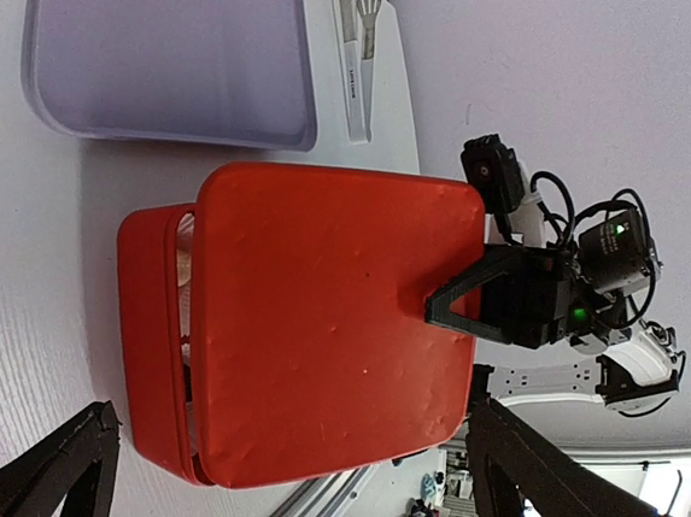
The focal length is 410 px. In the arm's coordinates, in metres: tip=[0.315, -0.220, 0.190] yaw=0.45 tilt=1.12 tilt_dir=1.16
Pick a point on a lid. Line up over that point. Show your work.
Lid: at (329, 324)
Where the gripper would land: (22, 346)
Gap right in the picture ≈ 0.114 m
Gap up in the picture ≈ 0.019 m
Picture right, in the arm's axes = (cos(yaw), sin(yaw)) = (cos(0.45), sin(0.45)) = (0.900, 0.435)
Picture up, in the arm's axes = (-sin(yaw), cos(yaw)) = (-0.435, 0.900)
Move = gap right × picture right + gap up × picture up = 0.114 × (0.900, 0.435) + 0.019 × (-0.435, 0.900) = (0.094, 0.067) m
Goal = tip + move = (0.315, -0.220) + (0.094, 0.067) = (0.409, -0.153) m
Length of the move = √(0.094² + 0.067²) = 0.115 m
Already lined up (within 0.02 m)? 0.115 ≥ 0.02, so no
